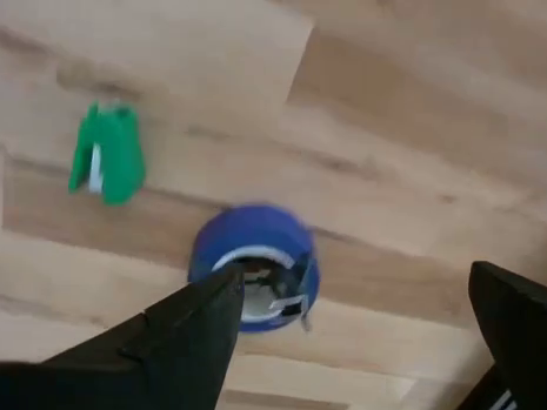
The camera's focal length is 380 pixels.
The forward offset of the purple-blue tape roll at x=253, y=282 from the gripper's fingertips along the approach axis is 51 millimeters.
Horizontally, the purple-blue tape roll at x=253, y=282 is offset from the gripper to the left.
